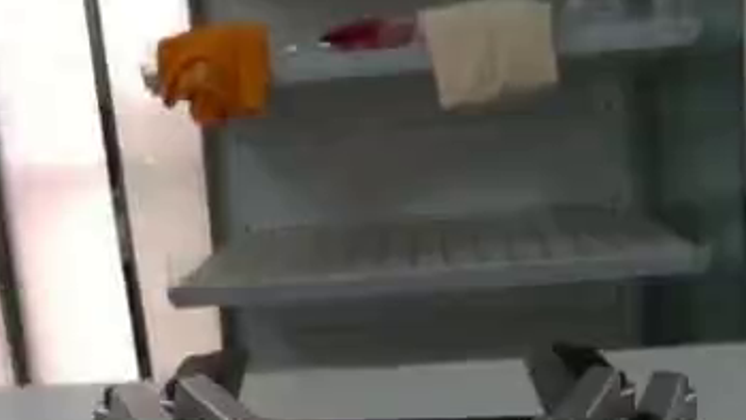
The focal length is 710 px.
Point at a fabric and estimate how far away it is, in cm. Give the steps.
Pixel: (489, 37)
Opposite edges: (431, 61), (553, 39)
Apparent span = √((553 - 431)² + (61 - 39)²) = 124 px
Physical span ≈ 19.2 cm
Distance from the camera = focal length · physical span / apparent span = 710 · 19.2 / 124 = 109.9 cm
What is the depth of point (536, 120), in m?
1.48
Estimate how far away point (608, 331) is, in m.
1.51
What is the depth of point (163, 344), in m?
1.84
